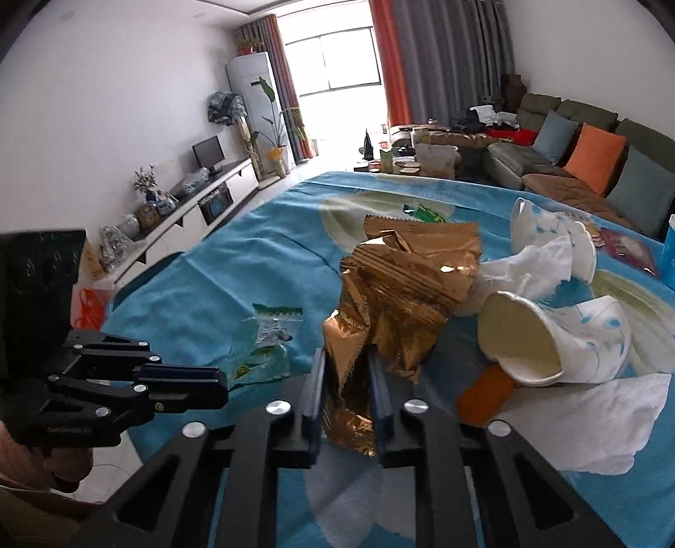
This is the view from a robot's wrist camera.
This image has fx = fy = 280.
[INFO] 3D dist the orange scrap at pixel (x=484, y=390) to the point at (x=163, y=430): 20.6 centimetres
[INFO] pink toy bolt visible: No
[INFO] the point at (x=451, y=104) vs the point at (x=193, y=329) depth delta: 255.7 centimetres
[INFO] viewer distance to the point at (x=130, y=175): 155.0 centimetres
